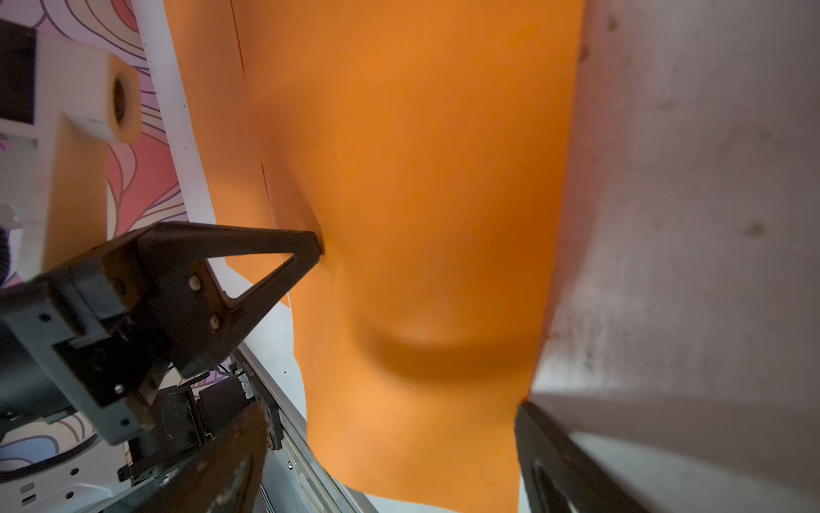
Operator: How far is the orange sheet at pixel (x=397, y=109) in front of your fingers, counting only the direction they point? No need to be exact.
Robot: ~4 cm
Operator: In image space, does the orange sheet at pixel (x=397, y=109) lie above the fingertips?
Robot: yes
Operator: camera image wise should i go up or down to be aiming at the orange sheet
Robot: up
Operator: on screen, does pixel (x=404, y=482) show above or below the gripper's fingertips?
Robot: below
